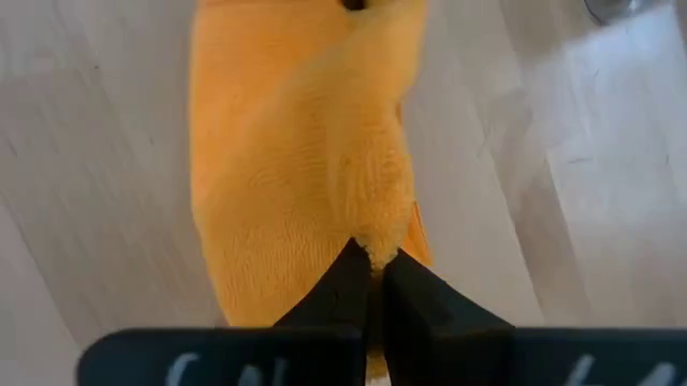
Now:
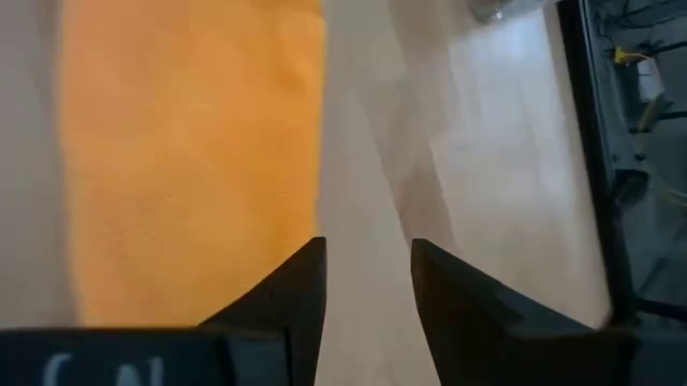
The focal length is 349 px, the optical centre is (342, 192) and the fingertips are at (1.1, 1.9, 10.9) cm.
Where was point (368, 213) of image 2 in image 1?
[485, 228]
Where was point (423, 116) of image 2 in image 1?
[539, 127]
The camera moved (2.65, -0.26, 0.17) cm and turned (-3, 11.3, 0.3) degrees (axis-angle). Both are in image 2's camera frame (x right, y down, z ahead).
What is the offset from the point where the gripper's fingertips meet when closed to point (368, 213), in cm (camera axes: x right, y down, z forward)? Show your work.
Same point in image 1: (485, 228)
Lens distortion: small
With the camera's turn undone = (485, 228) rotated by (3, -11.3, -0.3) degrees = (409, 207)
Shift in x = 409 − 368 = 41 px
Pixels from centre = 409 − 342 = 67 px
Depth = (focal length × move right − pixels from centre × move ahead) / shift = (349 × 2.65 − 67 × 0.17) / 41 = (924.85 − 11.39) / 41 = 913.46 / 41 = 22.3 cm
Right of the camera = (x − centre x) × depth / focal length = (368 − 342) × 22.3 / 349 = 1.7 cm
Down from the camera = (y − centre y) × depth / focal length = (213 − 192) × 22.3 / 349 = 1.3 cm
From the fingertips = (right, down, depth) − fingertips = (1.7, 1.3, 22.3) − (1.1, 1.9, 10.9) = (0.6, -0.6, 11.4) cm
Would the fingertips close on that exact spot? no
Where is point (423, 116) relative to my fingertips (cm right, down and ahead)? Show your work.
Same point in image 1: (539, 127)
Lens distortion: small
With the camera's turn undone = (539, 127) rotated by (3, -11.3, -0.3) degrees = (458, 113)
Shift in x = 458 − 423 = 35 px
Pixels from centre = 458 − 342 = 116 px
Depth = (focal length × move right − pixels from centre × move ahead) / shift = (349 × 2.65 − 116 × 0.17) / 35 = (924.85 − 19.72) / 35 = 905.13 / 35 = 25.9 cm
Right of the camera = (x − centre x) × depth / focal length = (423 − 342) × 25.9 / 349 = 6.0 cm
Down from the camera = (y − centre y) × depth / focal length = (116 − 192) × 25.9 / 349 = -5.6 cm
From the fingertips = (right, down, depth) − fingertips = (6.0, -5.6, 25.9) − (1.1, 1.9, 10.9) = (4.9, -7.5, 15.0) cm
Would the fingertips close on that exact spot? no
